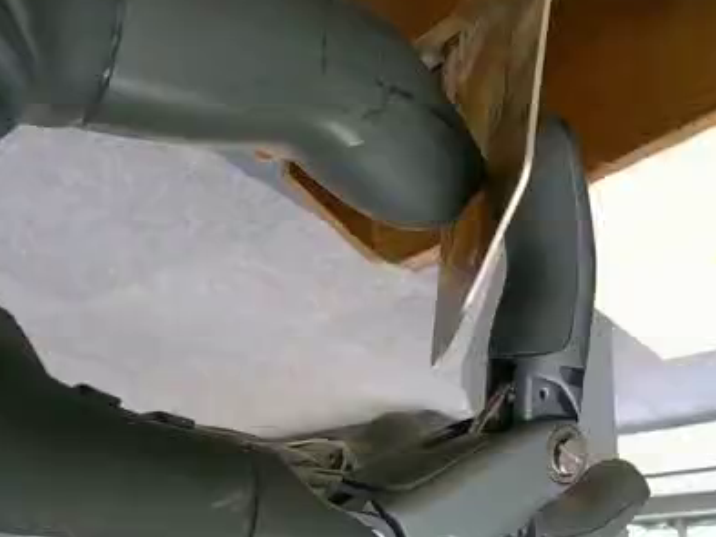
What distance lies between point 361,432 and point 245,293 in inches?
53.44

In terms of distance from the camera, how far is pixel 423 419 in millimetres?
3327

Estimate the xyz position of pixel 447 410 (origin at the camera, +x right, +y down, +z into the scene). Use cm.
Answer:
(37.0, 58.0, 319.6)

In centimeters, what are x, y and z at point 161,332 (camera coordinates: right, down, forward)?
(-61.9, 20.9, 271.3)

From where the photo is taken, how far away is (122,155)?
1816 millimetres

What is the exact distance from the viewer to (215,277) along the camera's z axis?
2307mm

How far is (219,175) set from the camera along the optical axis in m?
1.831

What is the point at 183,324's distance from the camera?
103.82 inches

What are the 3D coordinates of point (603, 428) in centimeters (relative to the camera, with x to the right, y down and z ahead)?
(41.9, 27.5, 129.3)

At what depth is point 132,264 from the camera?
2.282 m

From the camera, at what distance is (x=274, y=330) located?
102.80 inches

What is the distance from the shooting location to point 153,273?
2331 mm

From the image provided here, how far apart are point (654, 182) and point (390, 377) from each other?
2566mm

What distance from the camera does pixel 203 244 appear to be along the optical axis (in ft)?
7.012

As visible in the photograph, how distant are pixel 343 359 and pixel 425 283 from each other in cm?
69.2
